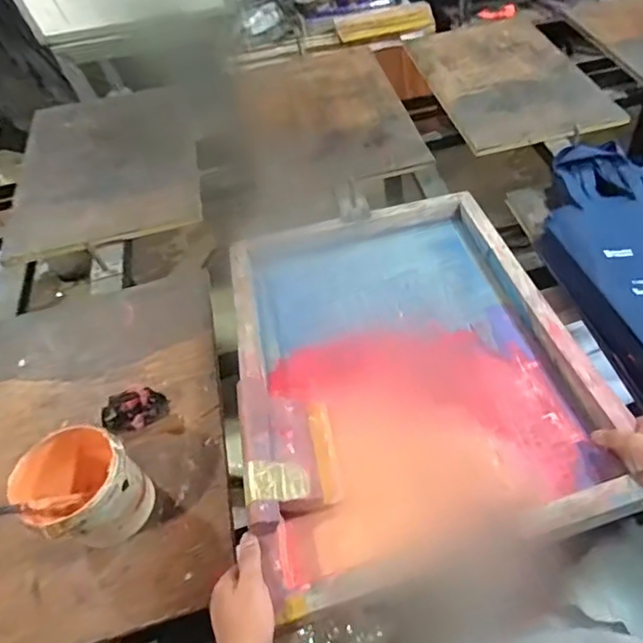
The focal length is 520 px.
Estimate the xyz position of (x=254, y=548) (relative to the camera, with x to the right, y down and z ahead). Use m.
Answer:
(-0.063, 0.233, 0.551)

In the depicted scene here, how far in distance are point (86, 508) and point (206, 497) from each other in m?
0.16

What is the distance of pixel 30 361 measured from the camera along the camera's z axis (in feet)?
3.31

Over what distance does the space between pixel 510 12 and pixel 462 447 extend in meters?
2.51

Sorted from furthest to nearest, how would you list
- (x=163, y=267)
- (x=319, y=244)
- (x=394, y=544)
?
1. (x=163, y=267)
2. (x=319, y=244)
3. (x=394, y=544)

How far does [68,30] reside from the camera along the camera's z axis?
7.215 feet

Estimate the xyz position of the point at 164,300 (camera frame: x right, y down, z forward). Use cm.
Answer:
(-27.8, -3.7, 104.7)

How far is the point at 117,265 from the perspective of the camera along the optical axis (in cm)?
117.8

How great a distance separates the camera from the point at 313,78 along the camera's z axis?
1510 mm

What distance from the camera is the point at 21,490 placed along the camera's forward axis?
2.368 ft

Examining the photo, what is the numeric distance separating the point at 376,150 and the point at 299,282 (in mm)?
547

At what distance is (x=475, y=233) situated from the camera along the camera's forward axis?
0.94 metres

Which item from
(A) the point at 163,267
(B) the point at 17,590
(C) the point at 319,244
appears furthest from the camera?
(A) the point at 163,267

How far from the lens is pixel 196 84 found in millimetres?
2487

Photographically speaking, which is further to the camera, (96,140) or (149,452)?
(96,140)

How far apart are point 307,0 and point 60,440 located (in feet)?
7.51

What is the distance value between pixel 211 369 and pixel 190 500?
22.4 centimetres

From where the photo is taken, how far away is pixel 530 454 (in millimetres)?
601

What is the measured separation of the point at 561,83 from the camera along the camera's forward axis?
1.38 metres

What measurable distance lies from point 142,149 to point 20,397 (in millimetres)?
763

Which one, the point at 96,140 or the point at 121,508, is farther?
the point at 96,140

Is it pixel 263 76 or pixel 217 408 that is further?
pixel 263 76

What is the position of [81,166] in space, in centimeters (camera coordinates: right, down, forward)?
(-57.7, -38.5, 145.2)
